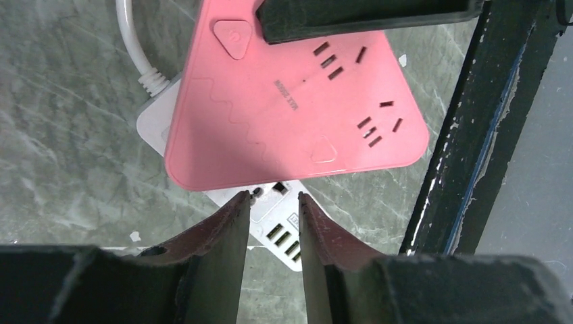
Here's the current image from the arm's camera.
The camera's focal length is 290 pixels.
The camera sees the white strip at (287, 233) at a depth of 19 centimetres.
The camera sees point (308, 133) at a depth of 14 centimetres.
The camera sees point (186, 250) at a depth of 8 centimetres.
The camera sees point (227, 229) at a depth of 9 centimetres.
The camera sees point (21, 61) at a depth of 15 centimetres.
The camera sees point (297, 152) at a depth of 14 centimetres.
